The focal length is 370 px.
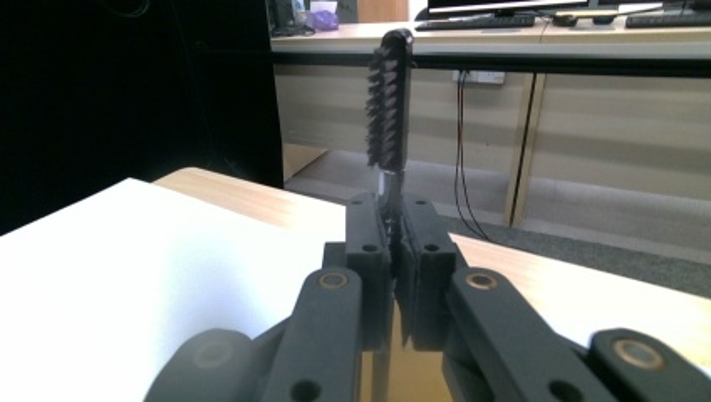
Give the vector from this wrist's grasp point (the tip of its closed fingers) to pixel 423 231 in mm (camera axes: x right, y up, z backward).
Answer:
(7, -1, 30)

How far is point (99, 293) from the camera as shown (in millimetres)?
350

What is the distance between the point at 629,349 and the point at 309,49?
4.617 ft

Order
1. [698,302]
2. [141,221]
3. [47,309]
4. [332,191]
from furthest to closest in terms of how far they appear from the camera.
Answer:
[332,191], [141,221], [47,309], [698,302]

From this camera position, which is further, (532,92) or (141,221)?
(532,92)

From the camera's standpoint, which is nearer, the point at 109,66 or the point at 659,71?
the point at 659,71

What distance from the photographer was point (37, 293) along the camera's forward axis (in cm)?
35.7

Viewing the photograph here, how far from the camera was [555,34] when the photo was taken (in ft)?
3.568

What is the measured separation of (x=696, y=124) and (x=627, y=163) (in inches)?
7.46

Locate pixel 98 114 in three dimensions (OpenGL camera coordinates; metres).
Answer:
(-0.836, 0.279, -1.179)

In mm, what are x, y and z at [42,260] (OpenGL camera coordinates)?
(-350, -68, -406)

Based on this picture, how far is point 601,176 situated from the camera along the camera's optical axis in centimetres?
122.8

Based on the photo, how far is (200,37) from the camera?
1.353 m

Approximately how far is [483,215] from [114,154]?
1.420m

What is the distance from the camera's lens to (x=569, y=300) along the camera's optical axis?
0.325 m

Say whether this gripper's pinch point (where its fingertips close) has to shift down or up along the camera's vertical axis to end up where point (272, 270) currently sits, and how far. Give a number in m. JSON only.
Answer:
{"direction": "down", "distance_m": 0.063}

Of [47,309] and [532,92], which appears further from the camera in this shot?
[532,92]

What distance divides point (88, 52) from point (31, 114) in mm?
260

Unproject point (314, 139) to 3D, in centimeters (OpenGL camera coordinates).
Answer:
(-19.3, 28.8, -174.5)

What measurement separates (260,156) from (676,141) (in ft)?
4.492

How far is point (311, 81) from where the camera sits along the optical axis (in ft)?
5.222

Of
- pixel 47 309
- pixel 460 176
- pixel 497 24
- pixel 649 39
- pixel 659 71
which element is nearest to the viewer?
pixel 47 309

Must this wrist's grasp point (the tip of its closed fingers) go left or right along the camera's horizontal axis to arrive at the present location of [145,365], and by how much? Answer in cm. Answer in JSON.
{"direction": "left", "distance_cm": 16.9}

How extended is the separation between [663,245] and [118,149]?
6.450ft

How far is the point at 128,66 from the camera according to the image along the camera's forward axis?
1.244 meters

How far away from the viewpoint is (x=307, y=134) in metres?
1.748

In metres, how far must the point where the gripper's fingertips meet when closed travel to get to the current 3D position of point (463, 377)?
0.053
